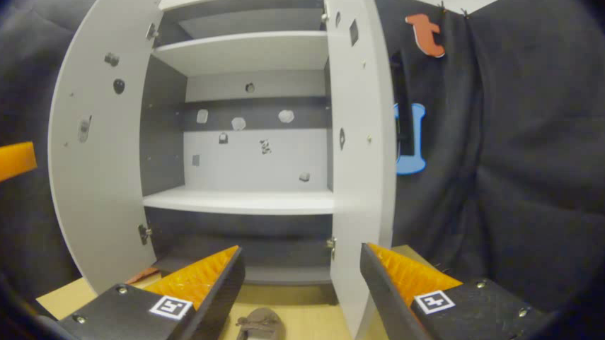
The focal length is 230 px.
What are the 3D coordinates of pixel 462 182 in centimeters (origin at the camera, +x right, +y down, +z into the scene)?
(74.5, 8.2, 87.0)

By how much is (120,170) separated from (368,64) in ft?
1.719

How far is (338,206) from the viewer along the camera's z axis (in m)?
0.422

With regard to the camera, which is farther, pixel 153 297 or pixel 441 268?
pixel 441 268

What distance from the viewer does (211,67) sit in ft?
2.114

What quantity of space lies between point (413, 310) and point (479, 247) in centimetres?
116.7

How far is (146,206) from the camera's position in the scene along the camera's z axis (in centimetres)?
48.2

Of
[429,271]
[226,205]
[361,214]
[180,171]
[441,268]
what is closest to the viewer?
[429,271]

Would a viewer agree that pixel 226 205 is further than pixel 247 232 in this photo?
No

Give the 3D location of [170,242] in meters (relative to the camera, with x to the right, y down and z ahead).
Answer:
(-0.403, 0.260, 0.582)

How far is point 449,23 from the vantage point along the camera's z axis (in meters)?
0.754

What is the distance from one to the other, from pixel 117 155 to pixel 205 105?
16.83 inches

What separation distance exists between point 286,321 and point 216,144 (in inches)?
25.99

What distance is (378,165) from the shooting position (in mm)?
223

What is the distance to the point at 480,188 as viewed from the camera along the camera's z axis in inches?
32.82

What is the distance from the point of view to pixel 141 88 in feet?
1.404

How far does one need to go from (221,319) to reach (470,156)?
3.689 ft

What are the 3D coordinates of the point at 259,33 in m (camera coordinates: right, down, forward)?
(-0.110, -0.392, 0.472)

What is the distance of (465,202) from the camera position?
891 millimetres

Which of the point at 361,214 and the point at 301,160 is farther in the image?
the point at 301,160

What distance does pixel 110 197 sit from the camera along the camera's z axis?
0.347m

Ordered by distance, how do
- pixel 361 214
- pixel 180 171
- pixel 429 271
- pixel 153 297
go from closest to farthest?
pixel 153 297 → pixel 429 271 → pixel 361 214 → pixel 180 171

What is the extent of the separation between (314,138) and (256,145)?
0.199 m
